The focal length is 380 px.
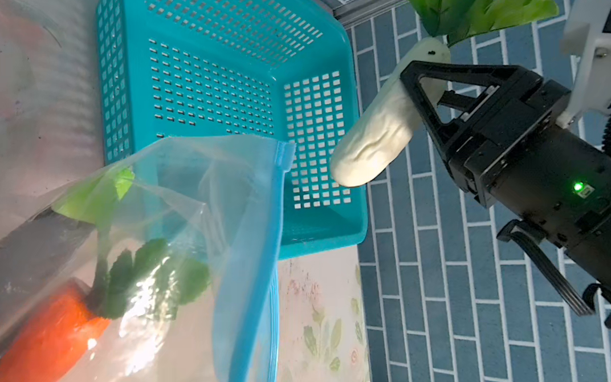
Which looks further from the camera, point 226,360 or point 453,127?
point 453,127

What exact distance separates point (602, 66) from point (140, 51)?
29.8cm

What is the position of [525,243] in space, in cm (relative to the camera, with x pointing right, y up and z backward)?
(13.5, -3.2, -27.2)

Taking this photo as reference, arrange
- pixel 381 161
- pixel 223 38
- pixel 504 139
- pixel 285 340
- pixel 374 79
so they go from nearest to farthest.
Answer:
pixel 504 139 → pixel 381 161 → pixel 223 38 → pixel 285 340 → pixel 374 79

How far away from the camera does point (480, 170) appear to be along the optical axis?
0.26 metres

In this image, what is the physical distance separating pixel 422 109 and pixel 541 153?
7.4cm

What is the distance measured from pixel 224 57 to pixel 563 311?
0.64 metres

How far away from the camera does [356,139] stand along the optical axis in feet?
1.06

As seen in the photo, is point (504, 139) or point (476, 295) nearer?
point (504, 139)

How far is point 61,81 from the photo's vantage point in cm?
28.8

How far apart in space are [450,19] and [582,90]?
0.351 ft

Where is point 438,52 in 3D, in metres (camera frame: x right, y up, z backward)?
(0.097, 0.098, -0.323)

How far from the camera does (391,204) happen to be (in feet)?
2.66

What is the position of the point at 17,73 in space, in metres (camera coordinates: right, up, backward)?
(-0.219, 0.084, -0.259)

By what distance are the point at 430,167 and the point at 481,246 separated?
0.512 feet

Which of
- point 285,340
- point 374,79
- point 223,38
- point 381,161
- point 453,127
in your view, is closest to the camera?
point 453,127

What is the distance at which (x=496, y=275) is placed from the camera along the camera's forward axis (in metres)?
0.72

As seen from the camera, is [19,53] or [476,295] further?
[476,295]

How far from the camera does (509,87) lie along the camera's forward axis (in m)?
0.27

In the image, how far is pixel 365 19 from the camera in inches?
32.37

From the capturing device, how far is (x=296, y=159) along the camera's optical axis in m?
0.54

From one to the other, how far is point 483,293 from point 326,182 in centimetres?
38.9

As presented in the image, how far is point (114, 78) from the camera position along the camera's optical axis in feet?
0.96
